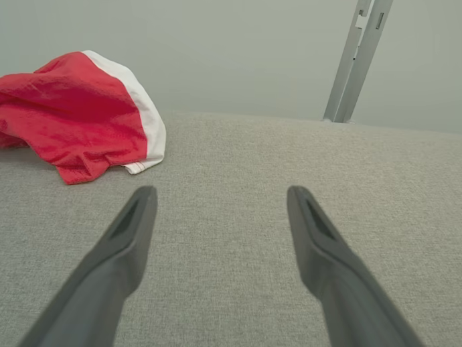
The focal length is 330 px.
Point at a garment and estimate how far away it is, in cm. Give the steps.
Pixel: (73, 109)
Opposite edges: (32, 72), (72, 182)
Size in the image = √((72 - 32)² + (182 - 72)²) = 117 px
Real size ≈ 11.5 cm
Depth = focal length × real size / size in the image = 330 × 11.5 / 117 = 32.4 cm
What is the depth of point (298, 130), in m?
0.47
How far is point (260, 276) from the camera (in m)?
0.25
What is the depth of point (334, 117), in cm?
85.4
